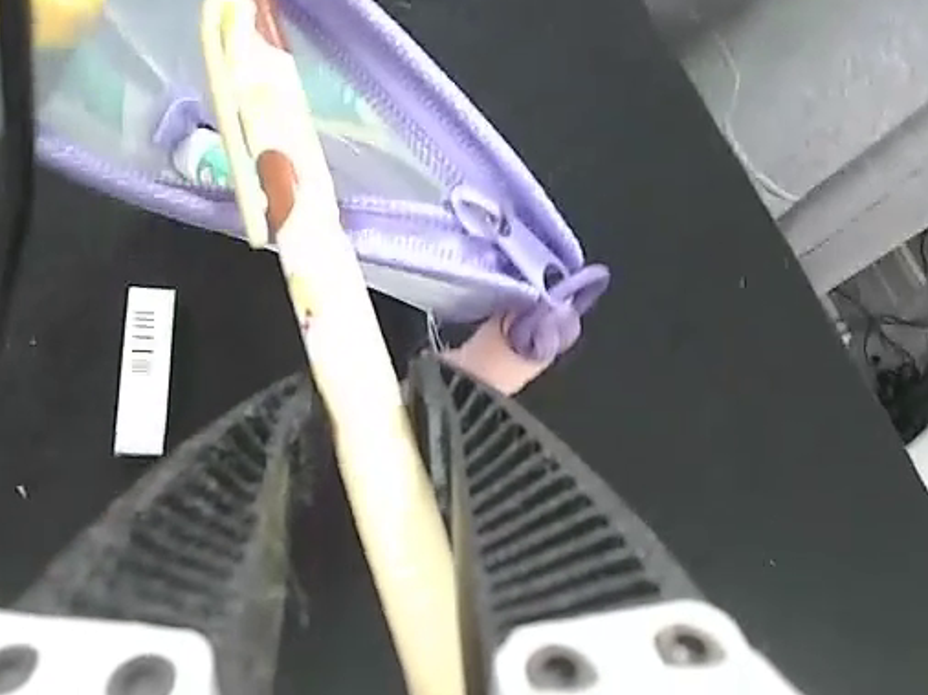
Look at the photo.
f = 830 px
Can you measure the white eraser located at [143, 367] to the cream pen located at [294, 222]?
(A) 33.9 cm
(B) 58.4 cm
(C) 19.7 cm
(C) 19.7 cm
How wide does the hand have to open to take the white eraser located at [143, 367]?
1.8 cm.
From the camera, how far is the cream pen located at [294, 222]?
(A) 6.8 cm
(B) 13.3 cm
(B) 13.3 cm
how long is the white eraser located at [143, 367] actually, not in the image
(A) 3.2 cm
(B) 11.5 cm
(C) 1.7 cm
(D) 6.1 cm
(D) 6.1 cm
